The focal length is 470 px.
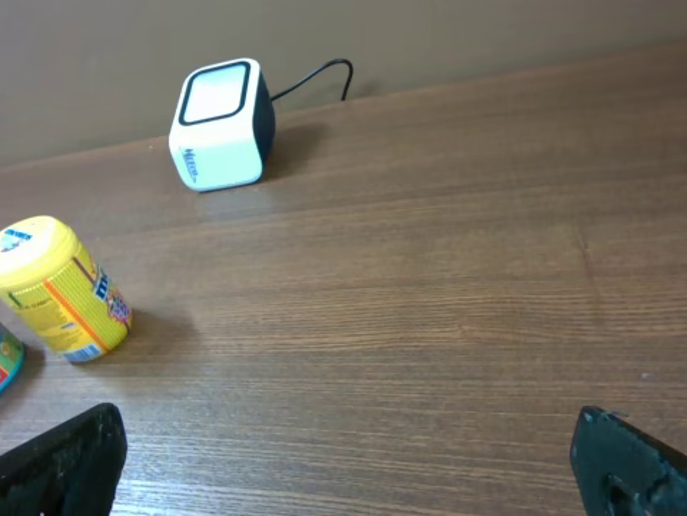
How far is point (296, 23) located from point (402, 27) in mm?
124

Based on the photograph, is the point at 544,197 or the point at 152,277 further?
the point at 152,277

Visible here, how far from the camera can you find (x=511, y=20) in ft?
1.663

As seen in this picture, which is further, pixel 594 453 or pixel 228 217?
pixel 228 217

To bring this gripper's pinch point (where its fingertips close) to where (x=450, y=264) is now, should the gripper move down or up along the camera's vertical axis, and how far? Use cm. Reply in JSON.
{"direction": "up", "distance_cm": 3.0}

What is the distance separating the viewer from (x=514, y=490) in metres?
0.197

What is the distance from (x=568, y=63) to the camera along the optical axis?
0.501 metres

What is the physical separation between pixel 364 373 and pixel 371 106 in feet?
1.219

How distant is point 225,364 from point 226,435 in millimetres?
50

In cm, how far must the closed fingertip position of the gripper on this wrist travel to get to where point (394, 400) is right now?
15.7

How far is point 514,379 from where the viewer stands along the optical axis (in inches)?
9.33

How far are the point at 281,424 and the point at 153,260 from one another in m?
0.221

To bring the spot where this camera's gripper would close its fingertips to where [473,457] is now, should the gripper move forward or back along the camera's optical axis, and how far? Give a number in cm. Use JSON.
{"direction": "forward", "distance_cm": 11.7}

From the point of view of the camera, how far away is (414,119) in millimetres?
489

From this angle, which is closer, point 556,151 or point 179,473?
point 179,473

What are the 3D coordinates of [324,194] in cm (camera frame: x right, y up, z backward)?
(-1.7, 5.7, -41.9)

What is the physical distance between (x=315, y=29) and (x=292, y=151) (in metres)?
0.159

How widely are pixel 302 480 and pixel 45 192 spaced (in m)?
0.548

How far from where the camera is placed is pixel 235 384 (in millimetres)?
279

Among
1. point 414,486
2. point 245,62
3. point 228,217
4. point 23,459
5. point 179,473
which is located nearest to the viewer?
point 23,459

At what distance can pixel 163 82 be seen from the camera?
0.611 meters

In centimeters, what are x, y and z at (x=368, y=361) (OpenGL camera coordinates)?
(1.5, -6.0, -26.7)

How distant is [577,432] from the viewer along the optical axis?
0.304 ft

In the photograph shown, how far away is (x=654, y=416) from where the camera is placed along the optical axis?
20.5 cm

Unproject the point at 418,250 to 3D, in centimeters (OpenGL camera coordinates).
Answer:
(5.3, 0.6, -33.0)

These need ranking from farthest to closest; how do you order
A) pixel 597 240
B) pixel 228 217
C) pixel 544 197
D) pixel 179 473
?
1. pixel 228 217
2. pixel 544 197
3. pixel 597 240
4. pixel 179 473

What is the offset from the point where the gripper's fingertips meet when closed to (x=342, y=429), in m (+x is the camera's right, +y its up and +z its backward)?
(-0.001, -0.053, -0.144)
